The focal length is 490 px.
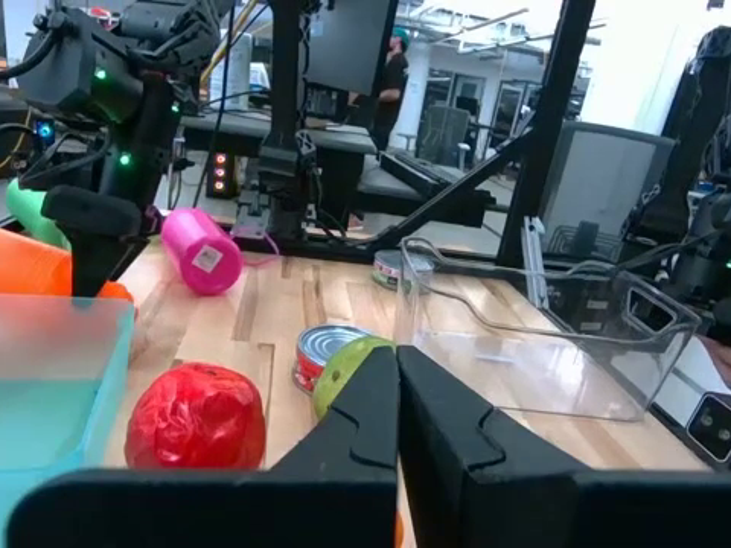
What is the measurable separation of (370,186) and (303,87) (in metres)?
0.488

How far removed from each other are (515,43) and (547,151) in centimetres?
395.5

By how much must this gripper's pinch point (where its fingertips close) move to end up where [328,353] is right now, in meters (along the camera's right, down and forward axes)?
(-0.039, 0.048, 0.312)

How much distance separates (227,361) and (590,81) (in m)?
4.447

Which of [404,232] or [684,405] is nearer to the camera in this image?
[684,405]

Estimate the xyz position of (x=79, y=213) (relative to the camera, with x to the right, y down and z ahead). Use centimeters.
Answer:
(-22.3, -4.7, 37.7)

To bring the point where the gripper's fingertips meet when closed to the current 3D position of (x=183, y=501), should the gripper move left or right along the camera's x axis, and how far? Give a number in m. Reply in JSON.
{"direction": "left", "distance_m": 0.020}

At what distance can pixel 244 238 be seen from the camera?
73.9cm

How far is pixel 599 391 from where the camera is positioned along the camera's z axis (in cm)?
44.8

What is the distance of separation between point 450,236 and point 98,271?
0.782 metres

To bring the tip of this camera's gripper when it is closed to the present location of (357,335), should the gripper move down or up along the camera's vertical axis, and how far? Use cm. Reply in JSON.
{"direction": "down", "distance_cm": 3.7}

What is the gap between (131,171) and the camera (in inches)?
15.99

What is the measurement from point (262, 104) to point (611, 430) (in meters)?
1.167

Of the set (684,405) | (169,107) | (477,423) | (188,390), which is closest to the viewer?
(477,423)

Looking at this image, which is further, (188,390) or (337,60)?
(337,60)

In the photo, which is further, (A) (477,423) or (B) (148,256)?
(B) (148,256)

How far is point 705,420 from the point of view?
41.9 cm

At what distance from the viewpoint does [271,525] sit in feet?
0.117

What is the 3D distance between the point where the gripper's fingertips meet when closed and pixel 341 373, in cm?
24.5

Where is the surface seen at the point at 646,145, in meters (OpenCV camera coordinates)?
(1.115, -0.511, 1.984)

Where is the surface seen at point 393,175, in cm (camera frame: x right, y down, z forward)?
(7.3, -26.0, 131.6)

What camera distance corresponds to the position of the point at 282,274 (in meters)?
0.670

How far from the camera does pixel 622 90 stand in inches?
153.47

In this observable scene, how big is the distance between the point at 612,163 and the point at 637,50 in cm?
243.6

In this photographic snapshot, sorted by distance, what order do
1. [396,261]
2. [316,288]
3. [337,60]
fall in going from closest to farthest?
[316,288]
[396,261]
[337,60]

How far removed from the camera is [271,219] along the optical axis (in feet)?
2.449

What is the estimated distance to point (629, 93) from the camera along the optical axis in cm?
387.5
